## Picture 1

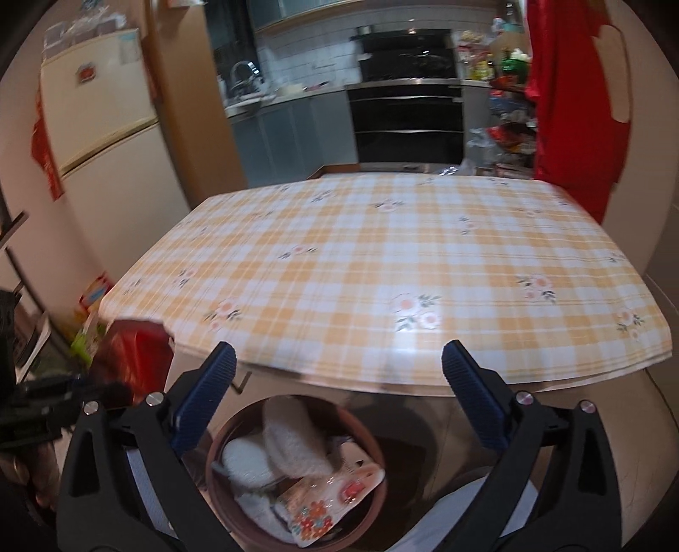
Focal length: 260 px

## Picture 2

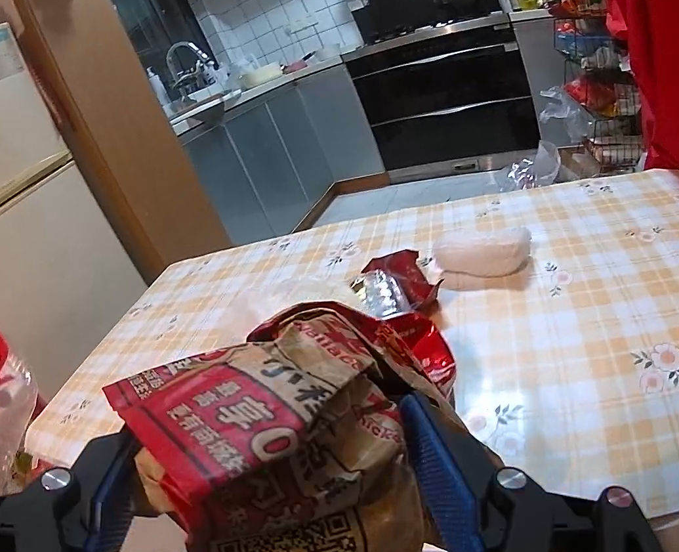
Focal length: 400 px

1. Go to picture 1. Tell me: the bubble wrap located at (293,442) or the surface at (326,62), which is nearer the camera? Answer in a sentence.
The nearer to the camera, of the bubble wrap located at (293,442) and the surface at (326,62), is the bubble wrap located at (293,442).
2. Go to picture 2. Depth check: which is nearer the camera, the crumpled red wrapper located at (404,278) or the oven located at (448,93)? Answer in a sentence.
Depth-wise, of the crumpled red wrapper located at (404,278) and the oven located at (448,93), the nearer is the crumpled red wrapper.
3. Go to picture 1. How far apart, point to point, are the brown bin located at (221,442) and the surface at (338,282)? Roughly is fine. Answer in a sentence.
The distance separating the brown bin located at (221,442) and the surface at (338,282) is roughly 31 centimetres.
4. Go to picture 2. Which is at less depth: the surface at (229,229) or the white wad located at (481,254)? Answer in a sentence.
Comparing the surface at (229,229) with the white wad located at (481,254), the nearer to the camera is the white wad located at (481,254).
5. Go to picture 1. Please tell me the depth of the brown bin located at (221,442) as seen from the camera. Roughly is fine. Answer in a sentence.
The distance from the camera to the brown bin located at (221,442) is 30 centimetres.
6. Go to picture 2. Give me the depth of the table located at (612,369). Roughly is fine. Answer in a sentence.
The table located at (612,369) lies at roughly 31 centimetres from the camera.
